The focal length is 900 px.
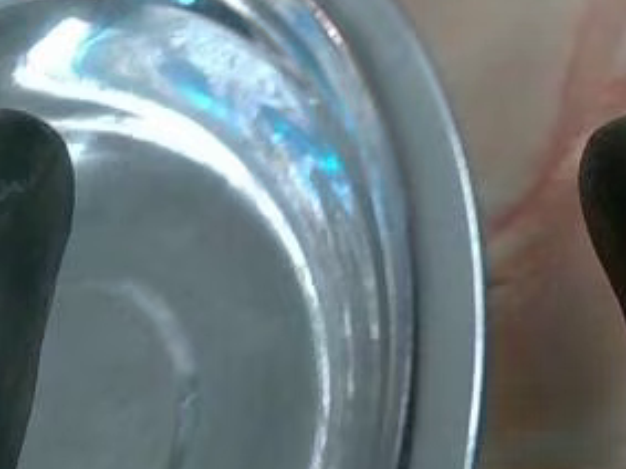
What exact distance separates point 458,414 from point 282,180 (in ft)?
0.220

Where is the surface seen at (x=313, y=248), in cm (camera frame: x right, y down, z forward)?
(0.0, 0.2, 14.2)

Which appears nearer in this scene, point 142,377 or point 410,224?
point 410,224

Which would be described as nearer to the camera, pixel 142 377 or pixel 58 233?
pixel 58 233

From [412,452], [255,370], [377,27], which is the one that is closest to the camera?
[412,452]

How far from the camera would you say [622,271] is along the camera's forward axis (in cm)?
9.4

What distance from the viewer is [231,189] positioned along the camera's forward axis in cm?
15.2

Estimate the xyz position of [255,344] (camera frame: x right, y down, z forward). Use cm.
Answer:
(-0.9, 1.7, 14.3)

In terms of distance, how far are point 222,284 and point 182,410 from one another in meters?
0.021

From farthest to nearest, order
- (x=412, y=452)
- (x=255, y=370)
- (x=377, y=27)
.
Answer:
(x=255, y=370)
(x=377, y=27)
(x=412, y=452)

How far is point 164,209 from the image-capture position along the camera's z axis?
0.158 metres

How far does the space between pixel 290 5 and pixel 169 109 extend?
40 millimetres

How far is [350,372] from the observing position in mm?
135

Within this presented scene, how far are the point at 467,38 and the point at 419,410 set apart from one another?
8.6cm

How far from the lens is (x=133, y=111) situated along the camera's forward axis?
0.516ft

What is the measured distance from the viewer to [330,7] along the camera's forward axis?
112 mm

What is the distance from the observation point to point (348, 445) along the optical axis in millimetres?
131

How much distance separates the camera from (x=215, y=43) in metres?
0.143

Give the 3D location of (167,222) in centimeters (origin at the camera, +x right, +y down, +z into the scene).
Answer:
(-2.6, -0.2, 15.7)

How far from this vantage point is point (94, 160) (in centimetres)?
16.2

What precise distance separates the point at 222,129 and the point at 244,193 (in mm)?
12

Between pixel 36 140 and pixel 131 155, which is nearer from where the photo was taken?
pixel 36 140

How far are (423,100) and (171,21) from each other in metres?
0.061
